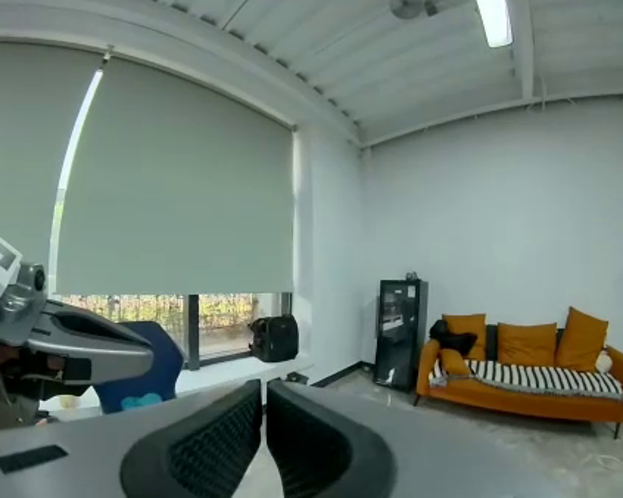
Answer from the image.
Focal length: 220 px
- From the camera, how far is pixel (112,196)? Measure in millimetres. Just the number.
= 1066
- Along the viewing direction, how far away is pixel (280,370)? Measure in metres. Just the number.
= 1.735
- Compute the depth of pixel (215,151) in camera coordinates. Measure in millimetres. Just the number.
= 1716
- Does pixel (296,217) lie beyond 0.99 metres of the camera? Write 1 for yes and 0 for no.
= 1
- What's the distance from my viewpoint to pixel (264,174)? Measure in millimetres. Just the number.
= 2118
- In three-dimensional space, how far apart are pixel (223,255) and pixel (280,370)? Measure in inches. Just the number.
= 43.3
